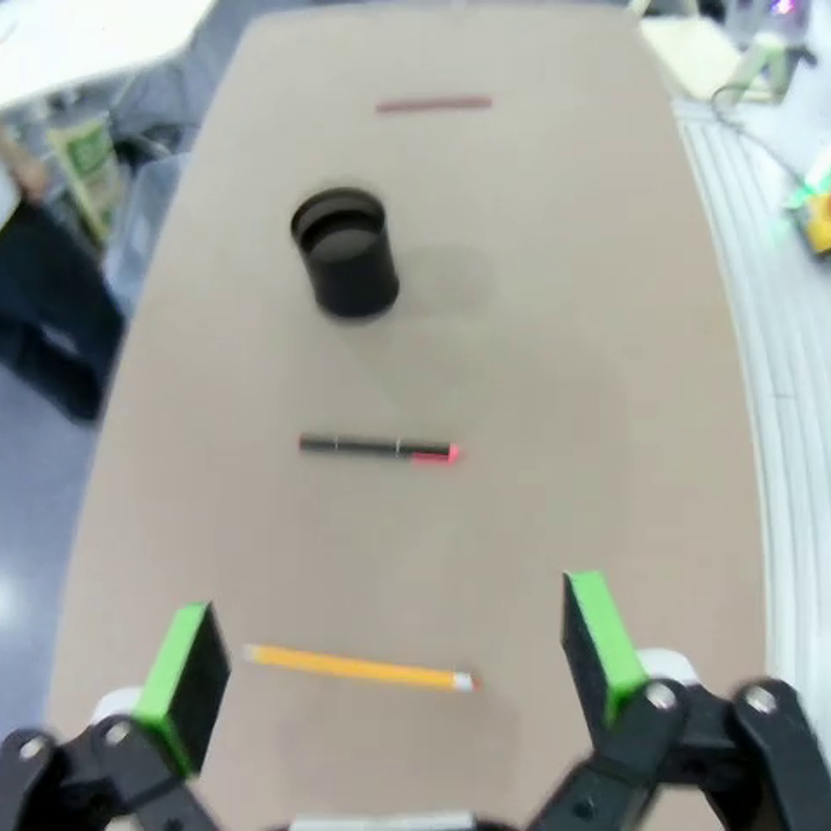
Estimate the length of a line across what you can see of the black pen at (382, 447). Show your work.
Physical span ≈ 13.4 cm
Edge pixels: (300, 440), (458, 454)
Apparent span = √((458 − 300)² + (454 − 440)²) = 159 px
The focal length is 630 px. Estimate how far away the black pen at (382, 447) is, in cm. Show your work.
Depth = focal length × physical span / apparent span = 630 × 13.4 / 159 = 53.1 cm
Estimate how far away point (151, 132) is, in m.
2.11
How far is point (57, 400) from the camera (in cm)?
149.3
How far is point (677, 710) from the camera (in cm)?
9.3
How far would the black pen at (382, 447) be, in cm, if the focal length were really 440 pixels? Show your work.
Depth = focal length × physical span / apparent span = 440 × 13.4 / 159 = 37.1 cm
